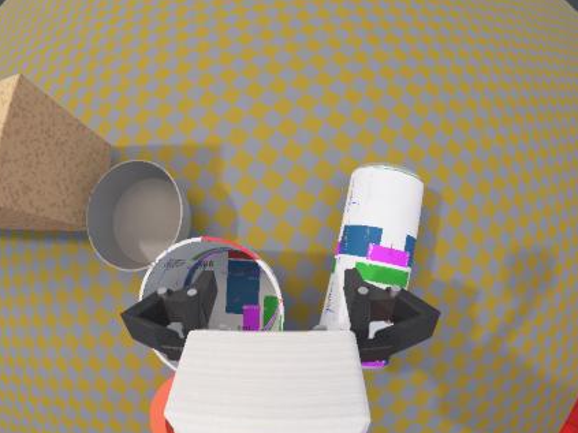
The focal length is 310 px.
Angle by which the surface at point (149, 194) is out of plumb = 90°
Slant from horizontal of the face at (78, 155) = 90°
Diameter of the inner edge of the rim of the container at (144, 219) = 7.5 cm
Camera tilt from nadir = 8°
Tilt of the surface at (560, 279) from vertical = 90°
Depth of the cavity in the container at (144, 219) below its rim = 3.3 cm
